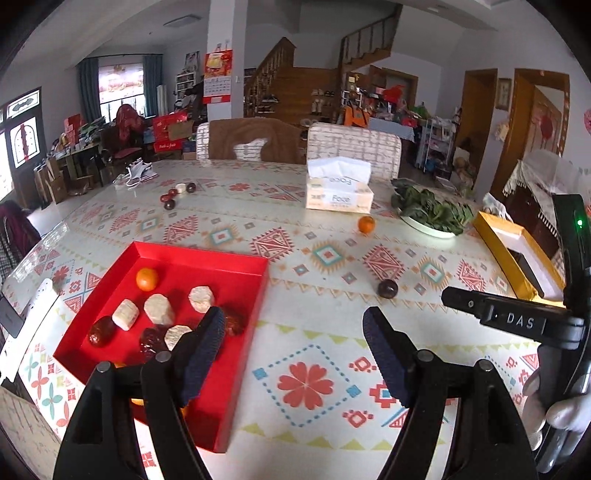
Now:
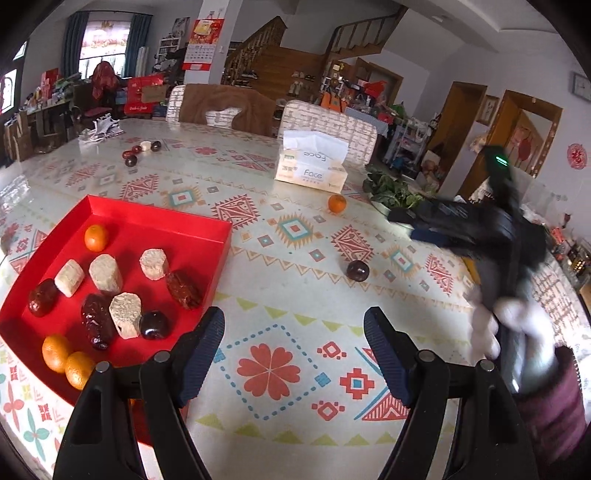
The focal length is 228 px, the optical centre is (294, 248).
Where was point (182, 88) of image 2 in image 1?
[206, 125]
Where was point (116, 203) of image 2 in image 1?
[162, 247]
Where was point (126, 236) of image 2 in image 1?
[173, 277]
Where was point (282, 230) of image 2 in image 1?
[315, 257]
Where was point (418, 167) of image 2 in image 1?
[450, 167]
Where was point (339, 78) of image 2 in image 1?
[356, 89]
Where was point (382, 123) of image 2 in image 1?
[407, 128]
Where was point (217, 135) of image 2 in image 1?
[248, 169]
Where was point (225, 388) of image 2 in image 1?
[266, 401]
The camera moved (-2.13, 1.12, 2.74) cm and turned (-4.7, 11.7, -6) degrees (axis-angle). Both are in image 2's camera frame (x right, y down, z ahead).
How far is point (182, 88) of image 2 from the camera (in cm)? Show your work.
Match in image 1: (206, 125)
Lens distortion: too large to triangulate
Depth ≈ 69.4 cm
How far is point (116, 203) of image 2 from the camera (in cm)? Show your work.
Match in image 1: (162, 247)
Lens distortion: too large to triangulate
Depth ≈ 22.5 cm
